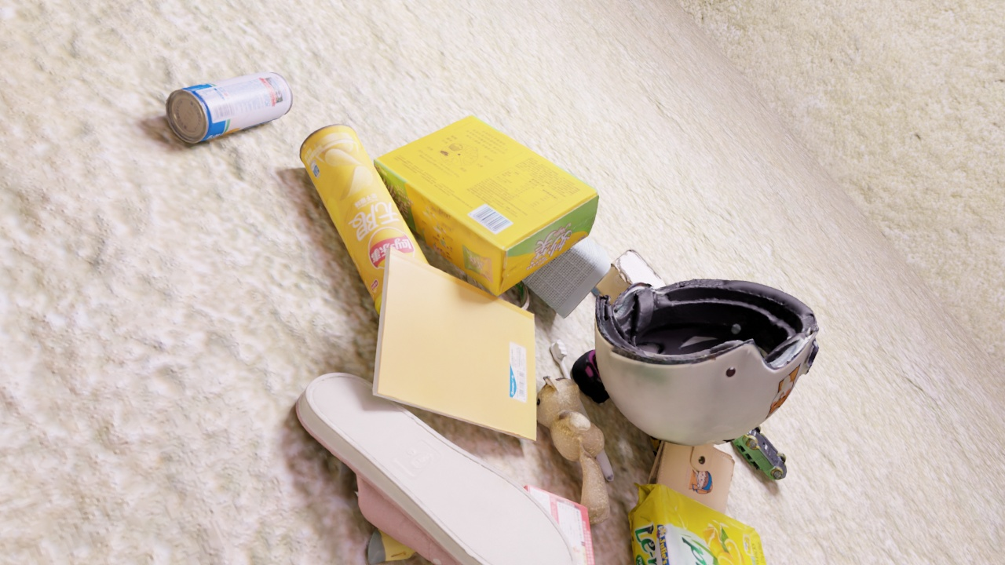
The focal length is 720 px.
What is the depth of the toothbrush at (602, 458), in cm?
83.3
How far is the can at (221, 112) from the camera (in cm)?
75.9
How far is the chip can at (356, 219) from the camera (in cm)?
76.3
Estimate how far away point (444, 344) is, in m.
0.699
